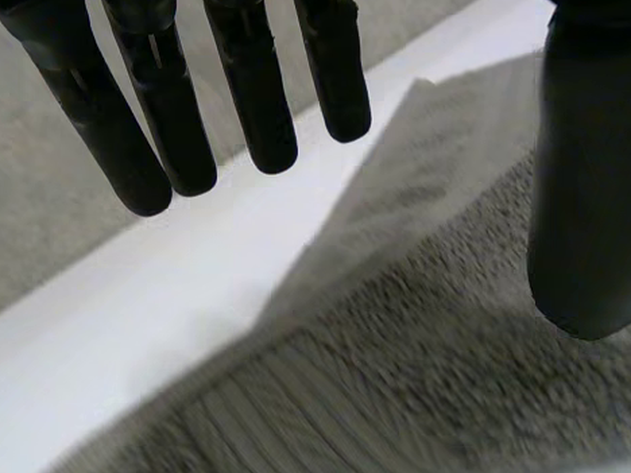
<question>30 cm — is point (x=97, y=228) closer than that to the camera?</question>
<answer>nope</answer>
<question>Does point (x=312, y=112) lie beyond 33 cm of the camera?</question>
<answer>yep</answer>
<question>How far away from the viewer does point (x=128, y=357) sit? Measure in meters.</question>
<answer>0.261 m</answer>
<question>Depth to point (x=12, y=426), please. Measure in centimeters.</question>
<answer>25.5 cm</answer>
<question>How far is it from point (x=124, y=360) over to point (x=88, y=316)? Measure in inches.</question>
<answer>4.2 in</answer>
